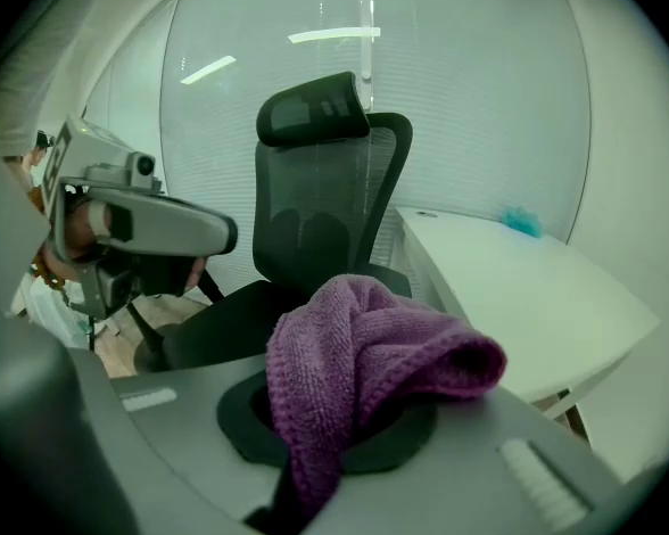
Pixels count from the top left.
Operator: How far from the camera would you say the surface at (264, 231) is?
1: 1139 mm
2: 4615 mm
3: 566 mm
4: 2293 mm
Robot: 3
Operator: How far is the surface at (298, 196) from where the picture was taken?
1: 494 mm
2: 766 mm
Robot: 1
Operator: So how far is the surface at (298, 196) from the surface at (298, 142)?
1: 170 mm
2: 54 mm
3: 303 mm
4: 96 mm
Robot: 1
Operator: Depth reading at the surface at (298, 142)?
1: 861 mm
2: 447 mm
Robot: 2
